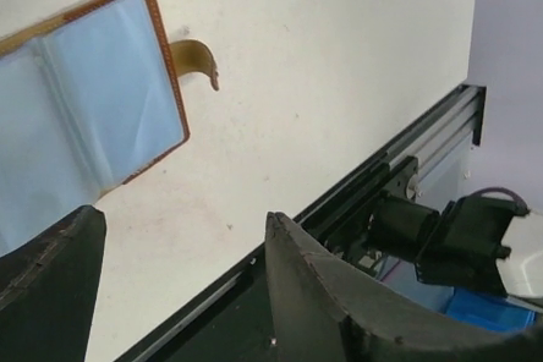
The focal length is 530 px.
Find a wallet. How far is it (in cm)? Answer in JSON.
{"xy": [17, 132], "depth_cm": 25.4}
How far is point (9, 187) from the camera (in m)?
0.260
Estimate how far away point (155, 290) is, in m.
0.366
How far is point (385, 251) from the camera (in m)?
0.558
